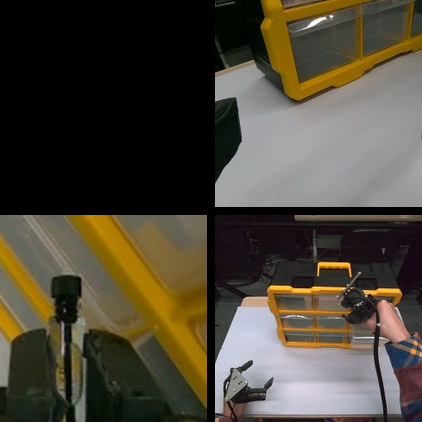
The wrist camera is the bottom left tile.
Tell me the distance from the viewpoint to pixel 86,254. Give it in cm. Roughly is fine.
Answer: About 15 centimeters.
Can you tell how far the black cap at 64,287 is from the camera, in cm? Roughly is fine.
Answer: About 9 centimeters.
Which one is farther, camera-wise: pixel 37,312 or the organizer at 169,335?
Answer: Pixel 37,312.
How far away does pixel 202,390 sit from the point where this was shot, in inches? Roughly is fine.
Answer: About 6 inches.
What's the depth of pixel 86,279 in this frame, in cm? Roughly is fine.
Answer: About 16 centimeters.
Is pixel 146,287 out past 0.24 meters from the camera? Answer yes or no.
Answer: No.
